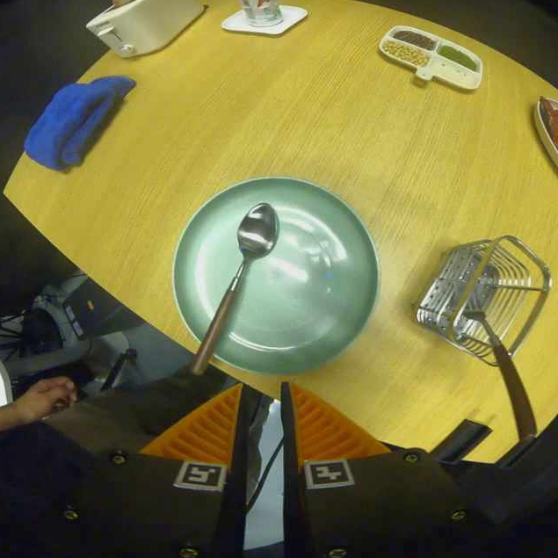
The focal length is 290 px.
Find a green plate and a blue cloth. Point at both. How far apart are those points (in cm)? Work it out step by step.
Green plate: at (315, 299), depth ≈ 29.0 cm
Blue cloth: at (76, 119), depth ≈ 28.4 cm
Offset in the image plane ≈ 43.1 cm
Depth offset = 29.0 − 28.4 = 0.6 cm
Straight-line distance = √(offset in the image plane² + depth offset²) = √(43.1² + 0.6²) = 43.1 cm
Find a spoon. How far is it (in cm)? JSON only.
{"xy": [250, 251], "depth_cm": 29.4}
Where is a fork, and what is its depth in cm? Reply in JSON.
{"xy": [504, 369], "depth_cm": 15.3}
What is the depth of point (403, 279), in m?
0.278
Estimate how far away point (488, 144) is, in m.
0.243
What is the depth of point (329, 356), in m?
0.261
